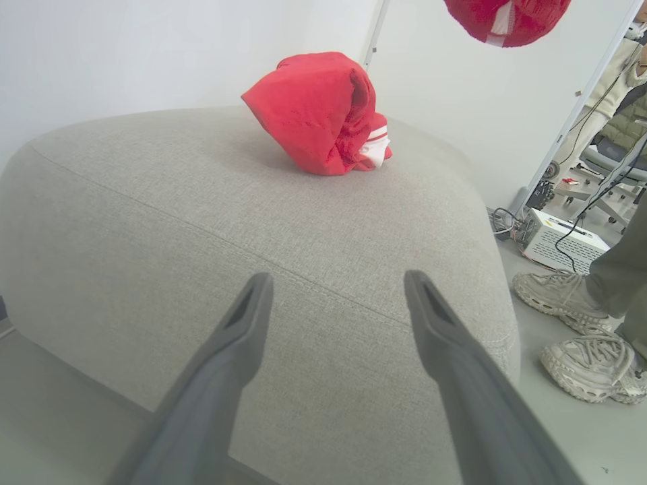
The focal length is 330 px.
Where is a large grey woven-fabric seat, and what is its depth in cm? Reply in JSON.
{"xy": [250, 215], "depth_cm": 28.6}
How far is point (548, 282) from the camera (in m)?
1.021
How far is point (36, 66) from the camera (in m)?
0.397
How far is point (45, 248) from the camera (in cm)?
29.2
